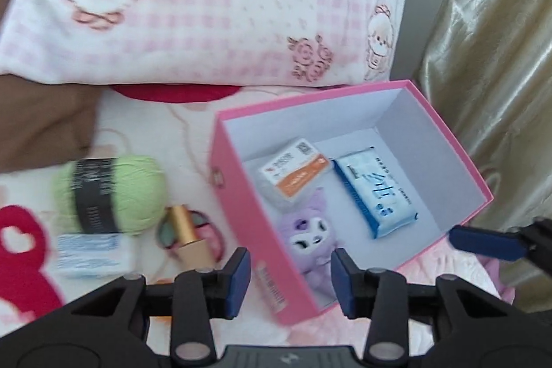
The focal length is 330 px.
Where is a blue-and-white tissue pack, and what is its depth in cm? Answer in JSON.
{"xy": [378, 196], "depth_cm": 41.4}
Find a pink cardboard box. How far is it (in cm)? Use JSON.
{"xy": [389, 116], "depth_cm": 48.1}
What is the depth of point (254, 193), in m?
0.267
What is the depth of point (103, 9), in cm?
26.2
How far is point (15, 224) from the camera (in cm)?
27.1
